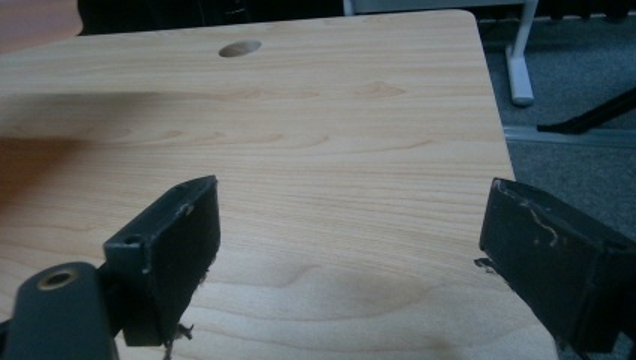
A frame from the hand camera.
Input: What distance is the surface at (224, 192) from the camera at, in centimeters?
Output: 19.5 cm
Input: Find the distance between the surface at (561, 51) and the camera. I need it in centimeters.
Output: 151.7 cm
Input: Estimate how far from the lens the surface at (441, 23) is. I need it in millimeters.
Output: 345 mm
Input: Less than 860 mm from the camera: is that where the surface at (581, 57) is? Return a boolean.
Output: False
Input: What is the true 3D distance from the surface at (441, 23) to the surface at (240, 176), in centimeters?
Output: 28.2 cm
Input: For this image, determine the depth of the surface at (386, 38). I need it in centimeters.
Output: 33.7 cm
